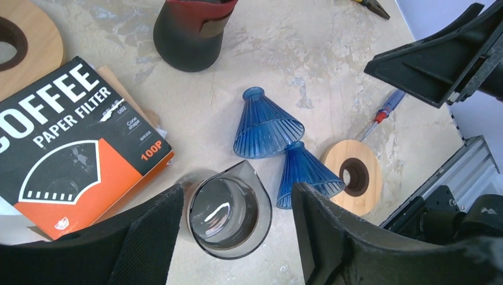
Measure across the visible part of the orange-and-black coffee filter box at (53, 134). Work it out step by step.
True size ≈ 13.4 cm
Edges: (16, 93), (116, 205)
Size in the image = √((116 − 16)² + (205 − 93)²) = 150 px
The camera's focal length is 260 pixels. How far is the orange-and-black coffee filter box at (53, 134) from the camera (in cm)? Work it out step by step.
Depth = focal length × true size ÷ size in the image = 260 × 13.4 ÷ 150 = 23.2 cm
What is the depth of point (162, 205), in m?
0.108
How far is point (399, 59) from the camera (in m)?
0.248
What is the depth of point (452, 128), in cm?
56.6
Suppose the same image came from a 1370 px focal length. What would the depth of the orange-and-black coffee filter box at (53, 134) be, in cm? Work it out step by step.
Depth = focal length × true size ÷ size in the image = 1370 × 13.4 ÷ 150 = 122.4 cm
